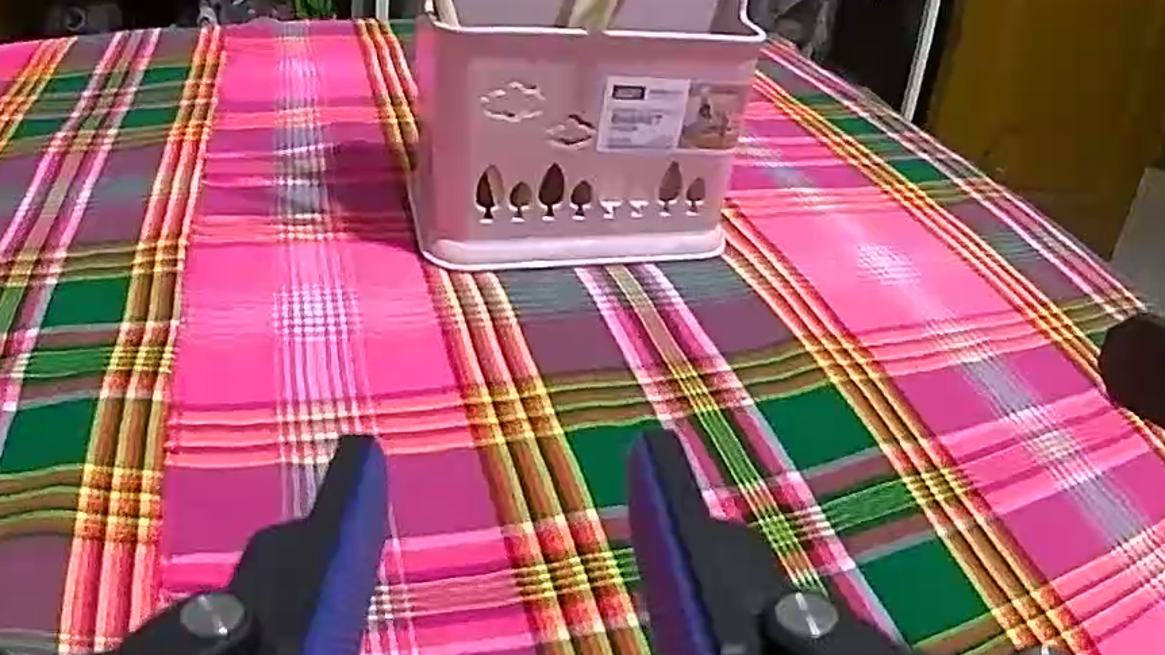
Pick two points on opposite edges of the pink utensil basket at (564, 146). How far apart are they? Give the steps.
Physical size ~ 14.4 cm
Edges: (420, 92), (747, 101)
Size in pixels = sqrt((747 - 420)**2 + (101 - 92)**2) = 327 px
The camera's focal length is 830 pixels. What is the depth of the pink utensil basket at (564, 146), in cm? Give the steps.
Distance from the camera = focal length * physical size / size in pixels = 830 * 14.4 / 327 = 36.6 cm
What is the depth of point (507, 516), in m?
0.249
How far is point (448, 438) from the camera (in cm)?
27.6
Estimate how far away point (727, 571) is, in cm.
8.6
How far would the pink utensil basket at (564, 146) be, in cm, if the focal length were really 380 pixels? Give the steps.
Distance from the camera = focal length * physical size / size in pixels = 380 * 14.4 / 327 = 16.7 cm
